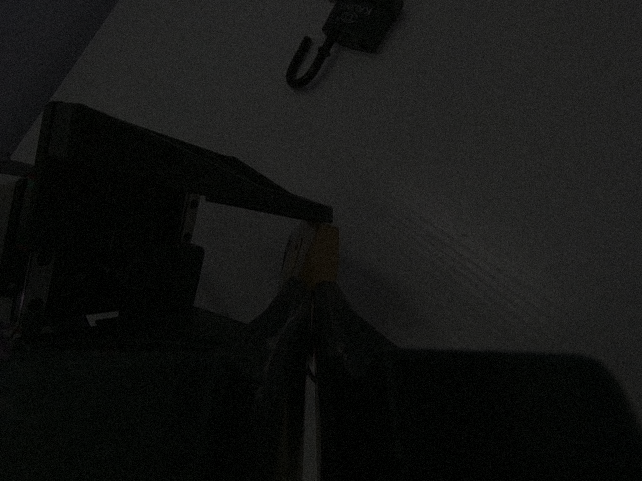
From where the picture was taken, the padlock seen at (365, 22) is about 32.0 centimeters away.
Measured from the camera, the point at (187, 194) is 22.7 centimeters away.
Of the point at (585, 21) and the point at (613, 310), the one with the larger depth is the point at (585, 21).
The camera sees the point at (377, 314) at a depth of 27.6 centimeters.
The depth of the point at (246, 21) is 42.9 centimeters.
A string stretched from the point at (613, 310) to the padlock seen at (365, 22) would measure 27.1 centimeters.
